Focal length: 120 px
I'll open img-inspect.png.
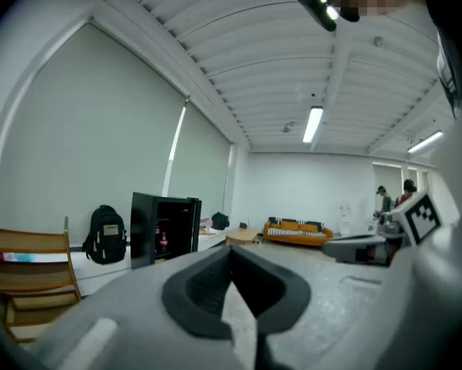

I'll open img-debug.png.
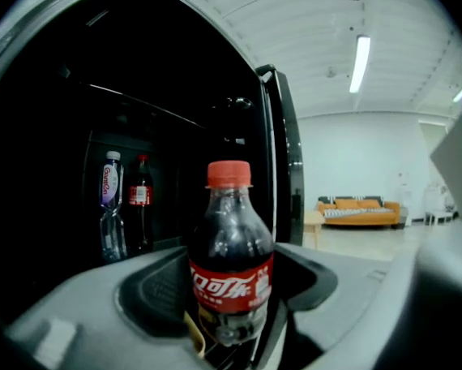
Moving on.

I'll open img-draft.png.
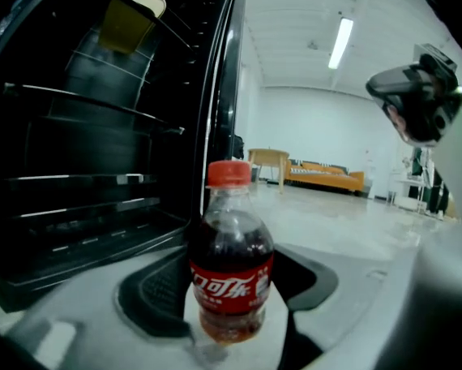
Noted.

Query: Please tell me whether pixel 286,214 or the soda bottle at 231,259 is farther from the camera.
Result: Pixel 286,214.
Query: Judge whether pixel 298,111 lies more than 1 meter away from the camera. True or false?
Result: True.
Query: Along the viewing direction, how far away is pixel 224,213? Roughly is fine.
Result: Approximately 0.1 meters.
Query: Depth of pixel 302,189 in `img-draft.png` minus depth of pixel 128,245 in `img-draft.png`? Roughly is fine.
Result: Approximately 2.0 meters.
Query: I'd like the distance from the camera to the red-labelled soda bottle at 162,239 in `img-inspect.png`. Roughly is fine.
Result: Approximately 0.8 meters.
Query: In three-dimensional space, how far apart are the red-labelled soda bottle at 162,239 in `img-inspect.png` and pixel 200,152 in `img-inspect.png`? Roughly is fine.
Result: Approximately 1.6 meters.
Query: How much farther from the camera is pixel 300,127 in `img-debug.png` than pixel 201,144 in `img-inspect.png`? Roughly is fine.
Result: 0.7 meters.
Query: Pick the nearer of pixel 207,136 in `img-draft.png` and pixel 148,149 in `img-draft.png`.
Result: Pixel 207,136 in `img-draft.png`.
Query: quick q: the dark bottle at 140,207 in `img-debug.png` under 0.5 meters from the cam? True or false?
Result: True.
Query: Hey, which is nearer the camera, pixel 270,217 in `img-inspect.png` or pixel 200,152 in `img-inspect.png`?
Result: Pixel 200,152 in `img-inspect.png`.
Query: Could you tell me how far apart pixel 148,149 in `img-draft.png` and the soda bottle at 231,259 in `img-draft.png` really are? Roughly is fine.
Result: Approximately 0.3 meters.
